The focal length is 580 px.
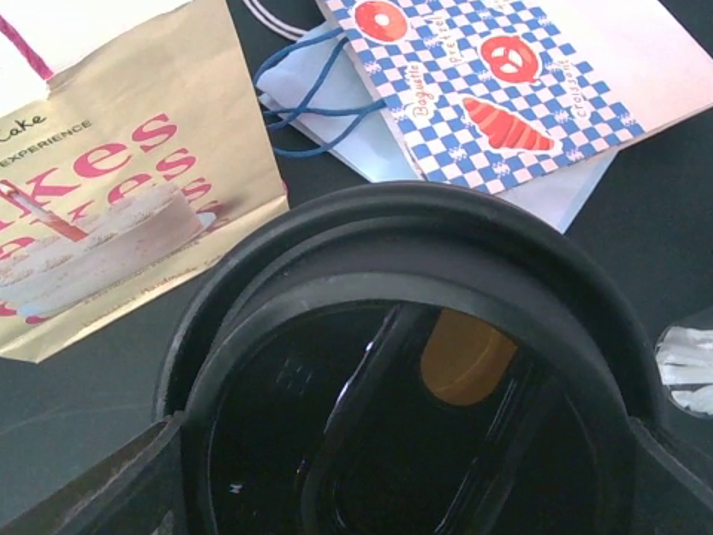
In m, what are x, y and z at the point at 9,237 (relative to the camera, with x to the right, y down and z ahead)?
(-0.149, -0.013, 0.256)

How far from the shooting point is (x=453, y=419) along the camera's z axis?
9.2 cm

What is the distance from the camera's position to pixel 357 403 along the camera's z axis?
0.089m

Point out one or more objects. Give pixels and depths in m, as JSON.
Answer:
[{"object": "black lid", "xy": [409, 440], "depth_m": 0.093}]

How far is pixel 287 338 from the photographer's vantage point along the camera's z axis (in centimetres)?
8.8

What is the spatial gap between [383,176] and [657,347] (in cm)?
24.4

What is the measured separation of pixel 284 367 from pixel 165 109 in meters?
0.177

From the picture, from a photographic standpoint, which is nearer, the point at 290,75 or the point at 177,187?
the point at 177,187

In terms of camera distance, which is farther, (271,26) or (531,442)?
(271,26)

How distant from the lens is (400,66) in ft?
1.457

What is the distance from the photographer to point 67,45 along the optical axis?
184 mm

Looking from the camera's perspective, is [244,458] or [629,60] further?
[629,60]

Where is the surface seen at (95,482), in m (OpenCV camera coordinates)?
(-0.031, 0.026, 0.071)

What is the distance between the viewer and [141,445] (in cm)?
8.2

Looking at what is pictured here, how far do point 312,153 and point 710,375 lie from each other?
32.5 centimetres

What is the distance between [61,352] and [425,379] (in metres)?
0.405

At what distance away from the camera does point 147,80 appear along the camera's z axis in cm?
21.3

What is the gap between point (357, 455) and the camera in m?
0.093
